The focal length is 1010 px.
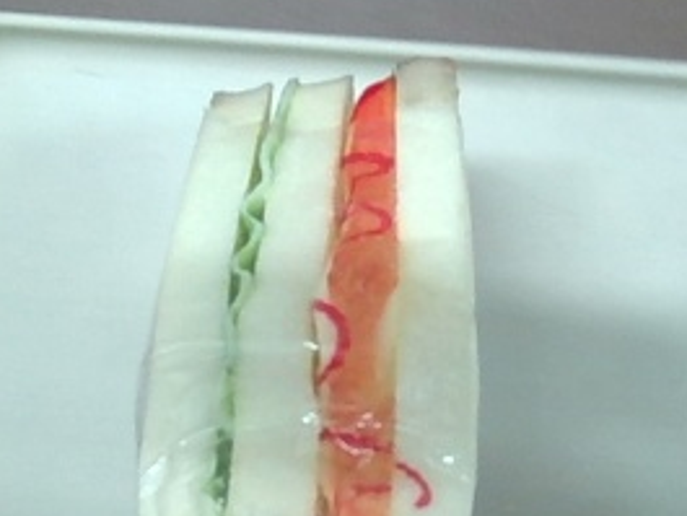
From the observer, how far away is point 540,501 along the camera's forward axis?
28.7 centimetres

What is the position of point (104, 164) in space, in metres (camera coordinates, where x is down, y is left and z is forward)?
(-0.025, 0.066, 0.287)

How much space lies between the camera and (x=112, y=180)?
0.29 metres

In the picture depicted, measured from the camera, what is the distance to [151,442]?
5.86 inches

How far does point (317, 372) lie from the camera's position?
0.489 feet

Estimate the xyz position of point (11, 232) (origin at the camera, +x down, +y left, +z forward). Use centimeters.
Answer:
(-0.7, 9.4, 29.2)

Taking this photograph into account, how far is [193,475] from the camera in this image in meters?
0.14

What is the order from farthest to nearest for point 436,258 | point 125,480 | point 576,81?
1. point 125,480
2. point 576,81
3. point 436,258

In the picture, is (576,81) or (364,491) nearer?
(364,491)

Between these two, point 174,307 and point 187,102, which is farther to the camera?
point 187,102

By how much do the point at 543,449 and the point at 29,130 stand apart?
0.17 m

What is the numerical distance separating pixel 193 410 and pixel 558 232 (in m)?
0.15

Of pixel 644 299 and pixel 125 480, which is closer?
pixel 644 299

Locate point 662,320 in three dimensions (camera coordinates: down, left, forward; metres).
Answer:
(0.018, -0.089, 0.277)

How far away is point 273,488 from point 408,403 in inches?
0.91

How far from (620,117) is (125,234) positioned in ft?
0.46

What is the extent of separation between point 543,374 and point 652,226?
5.0 centimetres

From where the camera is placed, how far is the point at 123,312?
0.29 m

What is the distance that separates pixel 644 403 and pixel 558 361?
2.7cm

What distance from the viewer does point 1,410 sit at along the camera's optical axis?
0.30m

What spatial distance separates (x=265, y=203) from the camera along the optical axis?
175 millimetres

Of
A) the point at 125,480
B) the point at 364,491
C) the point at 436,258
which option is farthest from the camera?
the point at 125,480

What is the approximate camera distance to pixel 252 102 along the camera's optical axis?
19.4 cm
